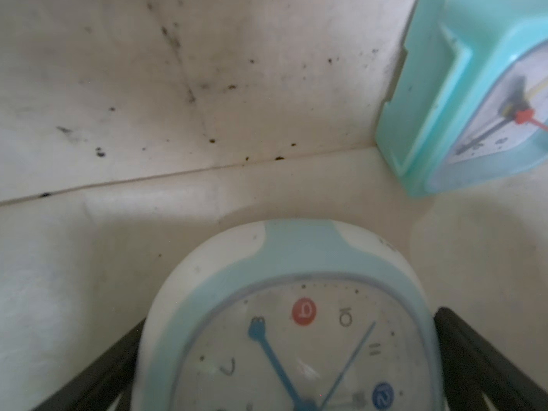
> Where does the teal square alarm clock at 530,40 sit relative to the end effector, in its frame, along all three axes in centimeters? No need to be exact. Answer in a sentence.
The fingertips will meet the teal square alarm clock at 530,40 after a gripper-frame move of 6 cm to the right, 9 cm up and 1 cm forward.
